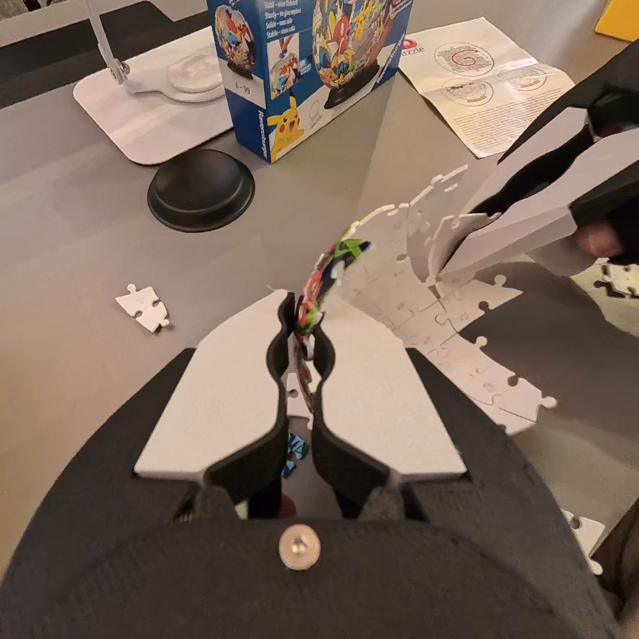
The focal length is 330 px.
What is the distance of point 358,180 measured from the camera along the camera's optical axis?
11.47 inches

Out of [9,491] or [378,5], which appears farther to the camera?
[378,5]

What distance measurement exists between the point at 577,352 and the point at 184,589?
10.43 inches

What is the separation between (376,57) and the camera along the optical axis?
0.316 m

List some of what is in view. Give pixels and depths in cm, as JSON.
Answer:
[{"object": "grey worktop", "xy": [36, 266], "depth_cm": 24.0}, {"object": "folded instruction sheet", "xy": [490, 83], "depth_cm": 35.3}, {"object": "puzzle box", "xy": [312, 32], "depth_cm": 24.0}, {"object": "black round stand", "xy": [201, 191], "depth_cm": 26.3}]

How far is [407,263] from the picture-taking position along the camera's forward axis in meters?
0.182

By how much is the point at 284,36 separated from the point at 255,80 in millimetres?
33

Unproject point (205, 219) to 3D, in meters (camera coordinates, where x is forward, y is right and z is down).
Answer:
(0.257, -0.092, -0.080)

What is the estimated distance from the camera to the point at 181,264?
0.809 feet

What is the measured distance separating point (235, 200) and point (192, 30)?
0.967 feet

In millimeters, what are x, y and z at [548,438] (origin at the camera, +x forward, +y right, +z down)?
(205, 136, 71)

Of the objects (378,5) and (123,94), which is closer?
(378,5)

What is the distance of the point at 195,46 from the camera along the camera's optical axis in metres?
0.366

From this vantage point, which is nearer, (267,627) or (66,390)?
(267,627)

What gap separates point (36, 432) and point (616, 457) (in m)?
0.344

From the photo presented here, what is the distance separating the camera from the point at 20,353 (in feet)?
0.693

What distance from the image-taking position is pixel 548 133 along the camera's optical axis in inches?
7.12

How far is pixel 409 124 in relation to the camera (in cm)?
32.6
